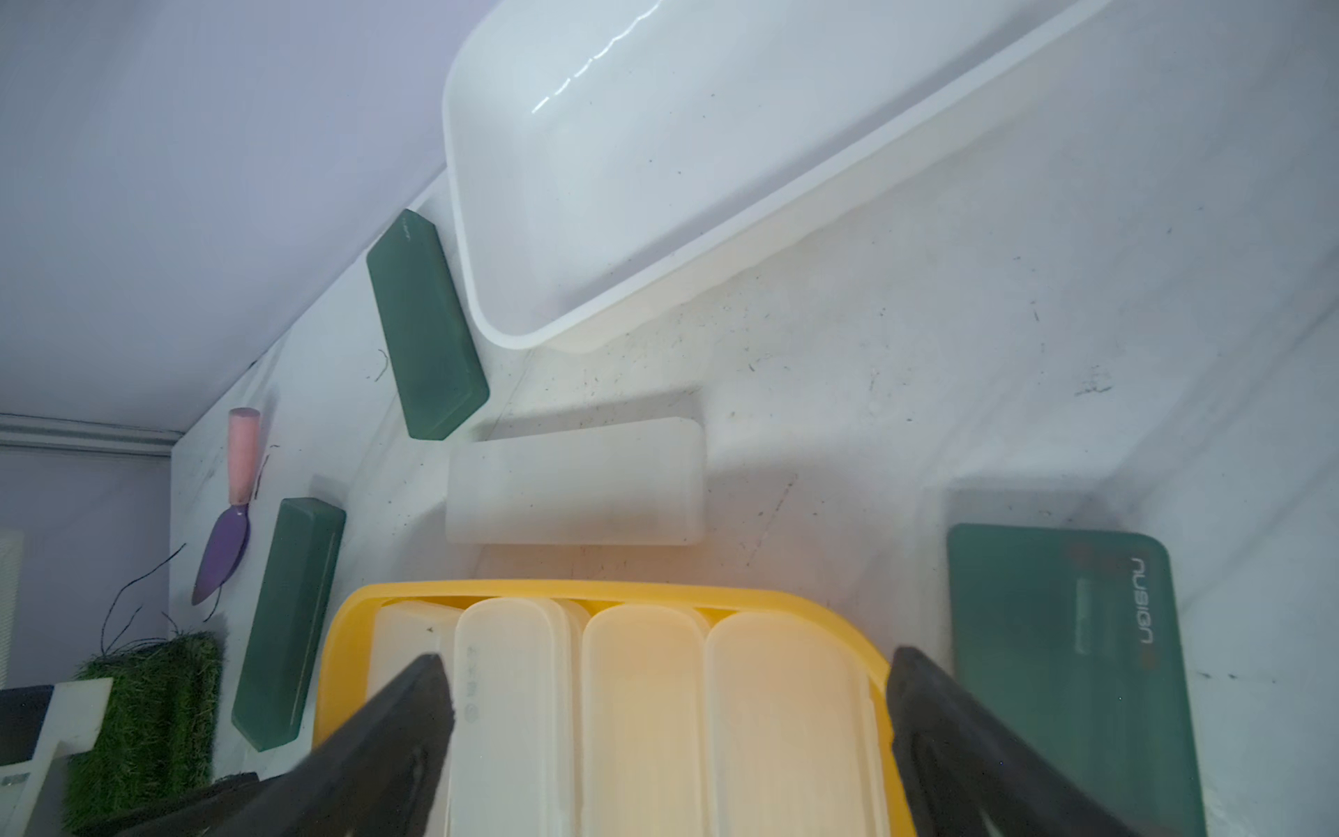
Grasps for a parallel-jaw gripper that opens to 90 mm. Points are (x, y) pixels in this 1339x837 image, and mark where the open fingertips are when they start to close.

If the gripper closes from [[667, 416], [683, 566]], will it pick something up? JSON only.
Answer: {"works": false, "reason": "off_balance"}

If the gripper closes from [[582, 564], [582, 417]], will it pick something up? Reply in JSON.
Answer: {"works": true}

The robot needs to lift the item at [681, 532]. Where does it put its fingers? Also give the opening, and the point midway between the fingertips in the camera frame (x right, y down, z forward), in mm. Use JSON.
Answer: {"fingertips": [[570, 559], [571, 421]], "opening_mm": 86, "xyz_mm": [-61, 50, 318]}

